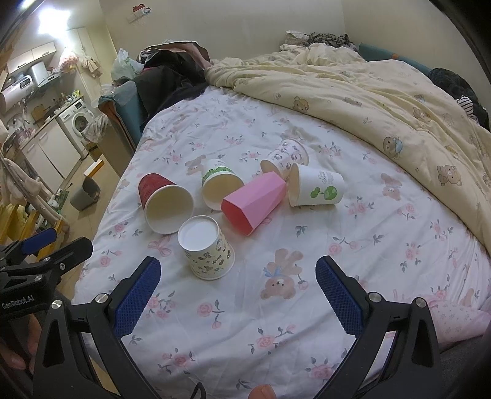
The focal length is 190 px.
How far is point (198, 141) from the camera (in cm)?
49.0
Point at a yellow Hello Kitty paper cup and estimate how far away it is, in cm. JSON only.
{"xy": [210, 255], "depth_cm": 21.9}
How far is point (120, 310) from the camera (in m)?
0.061
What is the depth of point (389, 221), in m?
0.236
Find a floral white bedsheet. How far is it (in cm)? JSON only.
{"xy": [389, 234], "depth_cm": 22.3}
